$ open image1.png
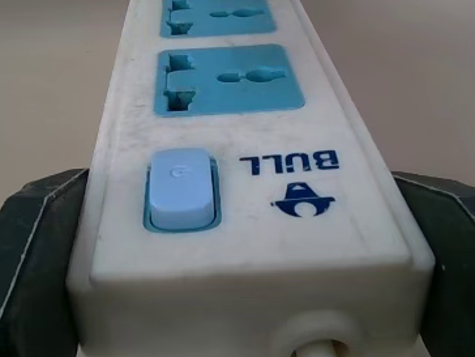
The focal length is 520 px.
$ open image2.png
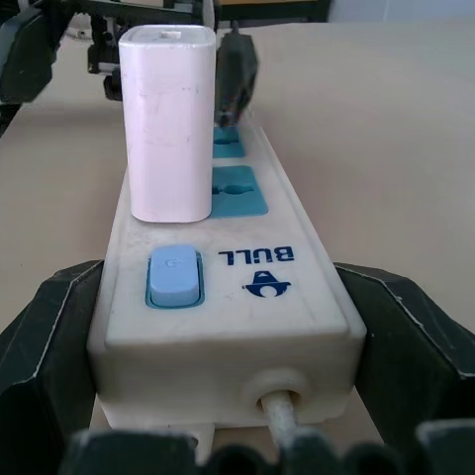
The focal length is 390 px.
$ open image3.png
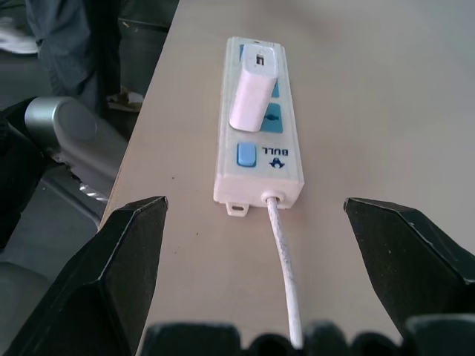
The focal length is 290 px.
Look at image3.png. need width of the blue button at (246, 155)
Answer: 1.2 cm.
